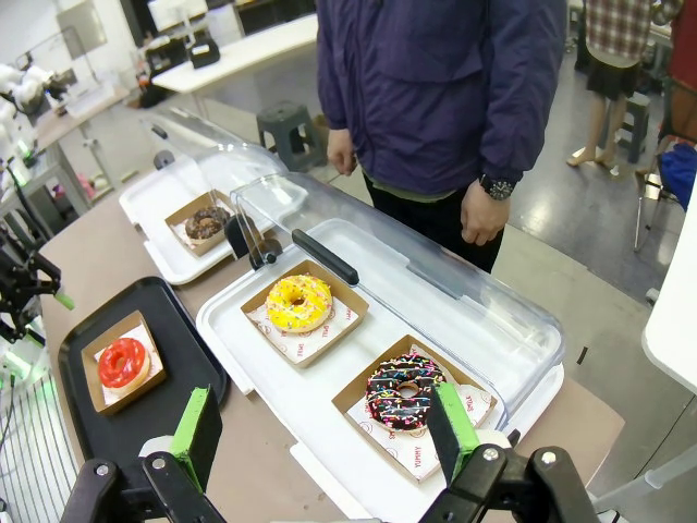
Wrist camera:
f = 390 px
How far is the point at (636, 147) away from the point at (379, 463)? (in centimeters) roughly 264.4 centimeters
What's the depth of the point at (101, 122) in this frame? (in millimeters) Roughly 3411 millimeters.
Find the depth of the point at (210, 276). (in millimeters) Approximately 666 millimeters.
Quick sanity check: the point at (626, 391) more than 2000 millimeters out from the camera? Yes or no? no
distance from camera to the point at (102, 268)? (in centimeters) Roughly 74.2 centimeters from the viewpoint.
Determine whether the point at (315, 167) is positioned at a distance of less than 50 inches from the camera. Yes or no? no
